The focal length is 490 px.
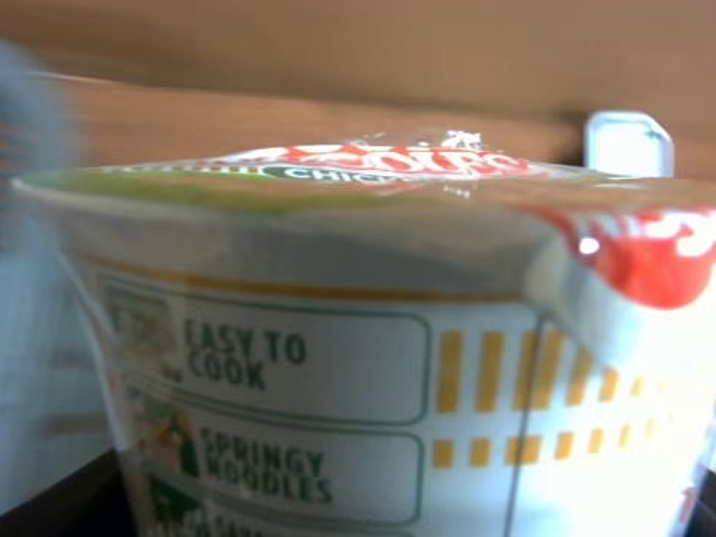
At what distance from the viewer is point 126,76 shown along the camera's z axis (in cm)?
55.4

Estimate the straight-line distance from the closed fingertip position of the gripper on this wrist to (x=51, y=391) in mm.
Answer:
447

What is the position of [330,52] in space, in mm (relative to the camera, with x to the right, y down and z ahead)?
(-28, -225, 509)

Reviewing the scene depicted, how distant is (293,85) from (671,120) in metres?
0.47

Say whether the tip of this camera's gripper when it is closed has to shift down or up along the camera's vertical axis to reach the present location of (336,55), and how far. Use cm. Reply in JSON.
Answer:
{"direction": "up", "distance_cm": 25.8}

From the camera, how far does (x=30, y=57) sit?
545 millimetres

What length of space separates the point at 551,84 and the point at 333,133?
0.834 feet

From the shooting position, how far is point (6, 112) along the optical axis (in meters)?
0.53

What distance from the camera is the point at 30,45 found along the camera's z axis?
0.53 metres

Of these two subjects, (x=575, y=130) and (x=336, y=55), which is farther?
(x=575, y=130)

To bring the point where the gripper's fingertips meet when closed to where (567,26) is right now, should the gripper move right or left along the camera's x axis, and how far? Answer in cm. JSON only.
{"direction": "right", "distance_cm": 19.9}

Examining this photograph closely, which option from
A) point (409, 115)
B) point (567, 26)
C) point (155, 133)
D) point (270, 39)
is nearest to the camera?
point (567, 26)

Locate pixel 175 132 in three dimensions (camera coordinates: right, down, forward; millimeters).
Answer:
(-201, -151, 547)

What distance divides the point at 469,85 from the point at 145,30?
0.34 metres

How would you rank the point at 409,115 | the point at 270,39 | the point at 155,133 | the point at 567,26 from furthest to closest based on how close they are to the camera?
the point at 409,115 > the point at 155,133 > the point at 270,39 > the point at 567,26

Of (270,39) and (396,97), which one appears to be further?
(396,97)

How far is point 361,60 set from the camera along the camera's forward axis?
0.52m

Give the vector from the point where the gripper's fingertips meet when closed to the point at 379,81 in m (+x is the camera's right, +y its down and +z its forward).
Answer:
(0.020, -0.246, 0.452)

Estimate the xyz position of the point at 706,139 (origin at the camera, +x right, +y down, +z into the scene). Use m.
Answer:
(0.468, -0.174, 0.618)

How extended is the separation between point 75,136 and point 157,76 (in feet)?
0.36

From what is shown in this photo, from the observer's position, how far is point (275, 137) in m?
0.56

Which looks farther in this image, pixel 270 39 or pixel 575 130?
pixel 575 130

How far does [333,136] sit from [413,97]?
0.11 meters

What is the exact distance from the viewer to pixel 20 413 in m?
0.43

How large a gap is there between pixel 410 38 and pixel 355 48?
0.193 ft

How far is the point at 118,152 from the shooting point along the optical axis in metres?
0.53

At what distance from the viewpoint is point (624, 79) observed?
0.52m
